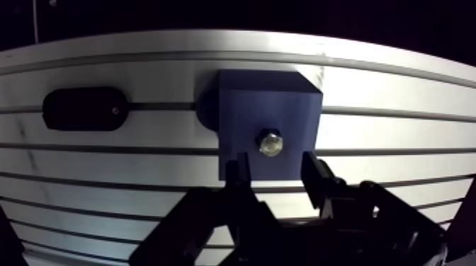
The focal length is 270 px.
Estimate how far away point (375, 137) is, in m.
0.28
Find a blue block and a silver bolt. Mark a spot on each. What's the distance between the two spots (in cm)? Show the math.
Blue block: pixel (268, 99), depth ~ 18.5 cm
Silver bolt: pixel (270, 143), depth ~ 18.9 cm
Gap in the image plane ~ 3.1 cm
Depth gap = 18.9 - 18.5 = 0.4 cm
Straight-line distance = sqrt(gap in the image plane**2 + depth gap**2) = sqrt(3.1**2 + 0.4**2) = 3.1 cm
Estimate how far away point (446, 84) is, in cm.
24.8
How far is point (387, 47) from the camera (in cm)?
23.3
